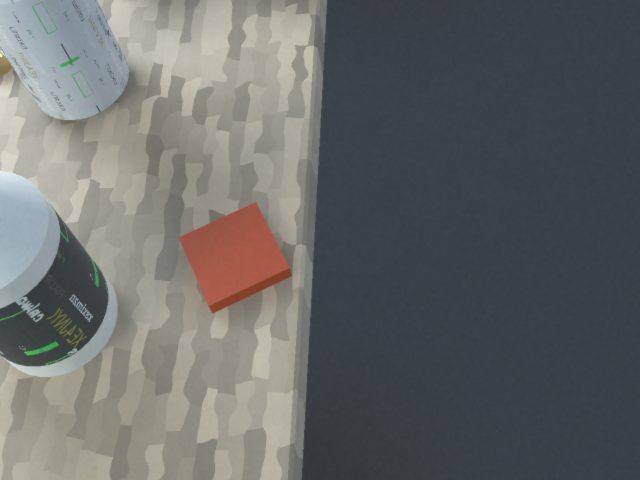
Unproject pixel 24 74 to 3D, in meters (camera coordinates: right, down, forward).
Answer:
(-0.168, -0.094, 0.507)

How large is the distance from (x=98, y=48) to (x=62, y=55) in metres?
0.024

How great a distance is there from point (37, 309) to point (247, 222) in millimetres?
124

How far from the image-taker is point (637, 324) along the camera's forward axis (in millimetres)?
1270

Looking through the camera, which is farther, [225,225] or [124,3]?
[124,3]

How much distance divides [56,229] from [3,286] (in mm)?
37

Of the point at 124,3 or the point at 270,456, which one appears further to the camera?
the point at 124,3

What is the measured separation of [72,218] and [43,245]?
4.76 inches

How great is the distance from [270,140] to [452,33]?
113.4 centimetres

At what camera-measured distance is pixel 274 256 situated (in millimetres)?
469

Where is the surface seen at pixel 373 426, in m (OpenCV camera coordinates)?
(0.075, 0.262, 1.250)

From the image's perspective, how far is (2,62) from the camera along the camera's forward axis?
0.564m

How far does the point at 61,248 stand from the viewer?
408mm

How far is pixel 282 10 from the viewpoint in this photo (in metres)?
0.566

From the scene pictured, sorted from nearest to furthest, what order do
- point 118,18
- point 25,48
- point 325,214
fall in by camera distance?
point 25,48, point 118,18, point 325,214

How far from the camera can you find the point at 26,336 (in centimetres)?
41.9

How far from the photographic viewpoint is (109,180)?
51.9cm

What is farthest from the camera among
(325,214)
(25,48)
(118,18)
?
(325,214)

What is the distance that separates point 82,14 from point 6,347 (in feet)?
0.606

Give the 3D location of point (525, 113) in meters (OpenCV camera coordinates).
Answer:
(0.340, -0.209, 1.472)

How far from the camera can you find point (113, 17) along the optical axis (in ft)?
1.913

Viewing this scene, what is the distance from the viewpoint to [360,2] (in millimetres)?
1641

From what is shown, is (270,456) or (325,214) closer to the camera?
(270,456)
